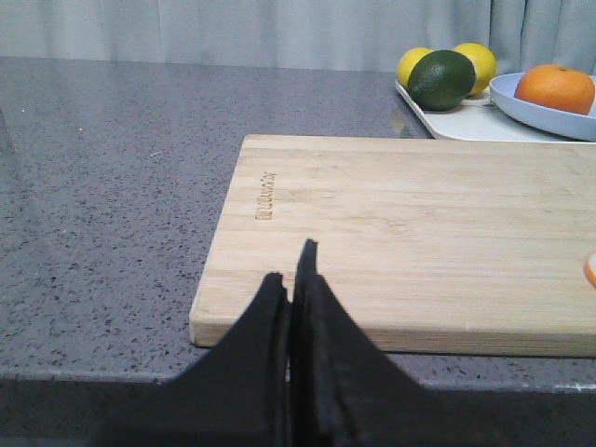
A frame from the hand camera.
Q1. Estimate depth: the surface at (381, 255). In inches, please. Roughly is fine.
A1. 10 inches

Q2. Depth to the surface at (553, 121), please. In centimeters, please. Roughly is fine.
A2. 45 centimeters

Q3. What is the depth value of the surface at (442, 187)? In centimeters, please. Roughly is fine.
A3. 32 centimeters

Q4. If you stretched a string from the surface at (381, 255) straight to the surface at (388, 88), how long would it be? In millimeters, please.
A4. 459 millimeters

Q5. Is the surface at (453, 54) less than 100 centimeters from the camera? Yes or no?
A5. yes

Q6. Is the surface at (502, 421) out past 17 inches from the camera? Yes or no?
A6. no

